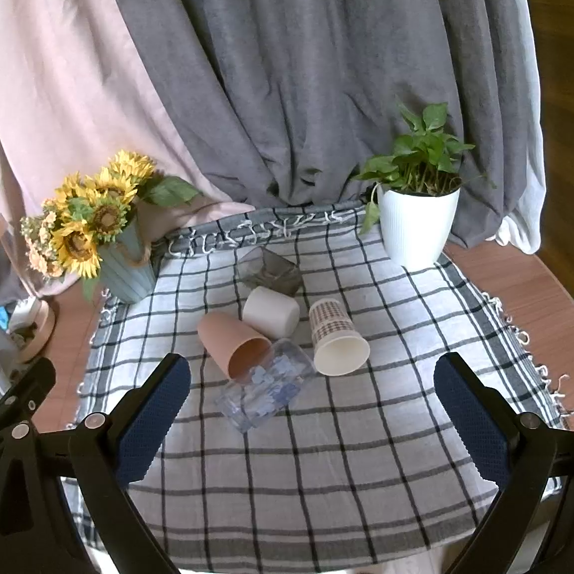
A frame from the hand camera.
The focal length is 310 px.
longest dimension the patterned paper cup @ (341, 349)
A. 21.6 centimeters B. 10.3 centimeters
B
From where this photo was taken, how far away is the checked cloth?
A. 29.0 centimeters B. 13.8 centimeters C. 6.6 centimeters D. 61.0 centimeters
A
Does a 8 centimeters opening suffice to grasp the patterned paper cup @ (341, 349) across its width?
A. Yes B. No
A
